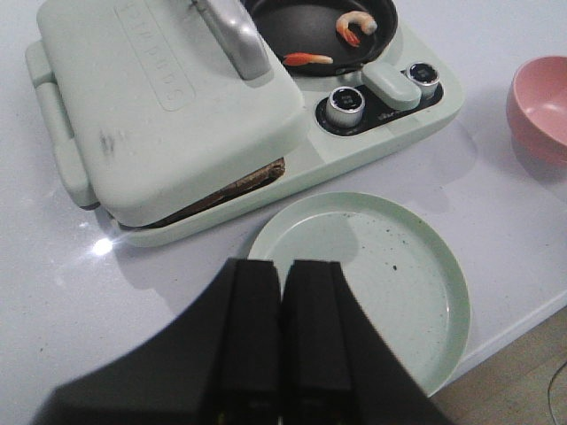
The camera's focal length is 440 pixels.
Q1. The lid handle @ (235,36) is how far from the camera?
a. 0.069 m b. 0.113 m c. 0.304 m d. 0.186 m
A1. c.

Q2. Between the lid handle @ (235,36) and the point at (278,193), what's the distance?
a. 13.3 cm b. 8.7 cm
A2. a.

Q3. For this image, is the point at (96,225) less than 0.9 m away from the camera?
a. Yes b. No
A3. a.

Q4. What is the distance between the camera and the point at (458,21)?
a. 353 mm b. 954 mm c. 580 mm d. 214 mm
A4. c.

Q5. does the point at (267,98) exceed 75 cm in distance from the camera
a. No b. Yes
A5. a.

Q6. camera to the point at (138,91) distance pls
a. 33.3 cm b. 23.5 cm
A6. a.

